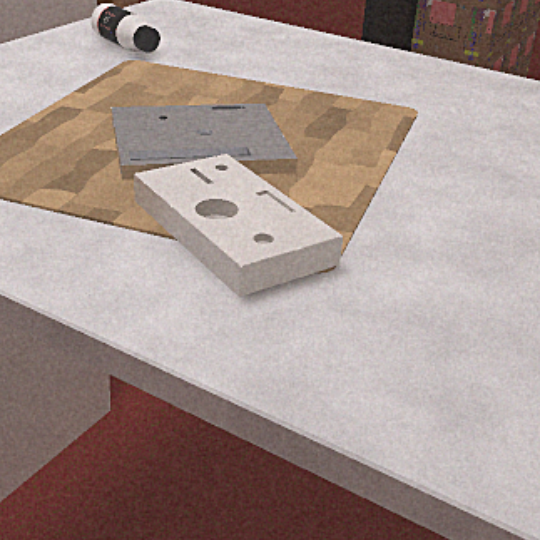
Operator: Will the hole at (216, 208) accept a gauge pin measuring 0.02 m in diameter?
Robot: yes
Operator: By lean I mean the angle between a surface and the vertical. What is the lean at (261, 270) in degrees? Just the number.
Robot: 1
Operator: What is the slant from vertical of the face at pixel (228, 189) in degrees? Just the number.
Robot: 90
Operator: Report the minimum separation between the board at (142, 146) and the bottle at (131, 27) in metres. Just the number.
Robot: 0.20
